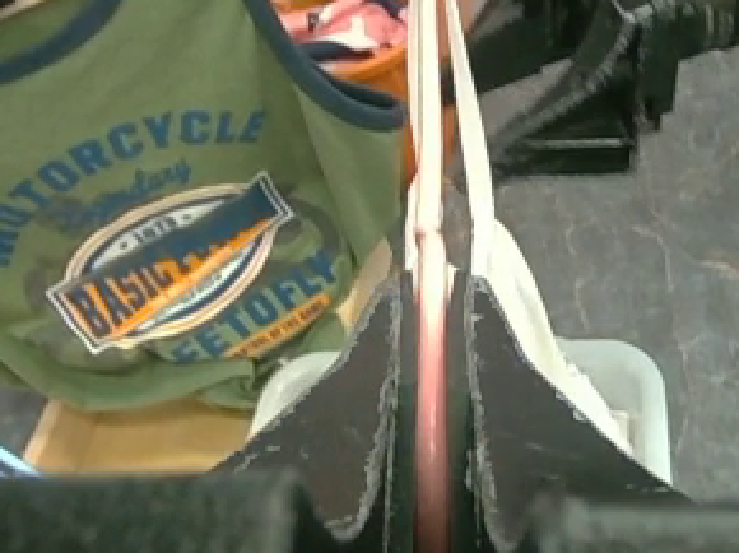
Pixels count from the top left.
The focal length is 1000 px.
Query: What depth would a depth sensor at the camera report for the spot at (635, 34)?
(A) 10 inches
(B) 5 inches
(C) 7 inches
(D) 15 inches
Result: D
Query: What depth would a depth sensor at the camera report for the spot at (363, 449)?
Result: 3 inches
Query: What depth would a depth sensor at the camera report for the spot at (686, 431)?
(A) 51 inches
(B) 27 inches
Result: B
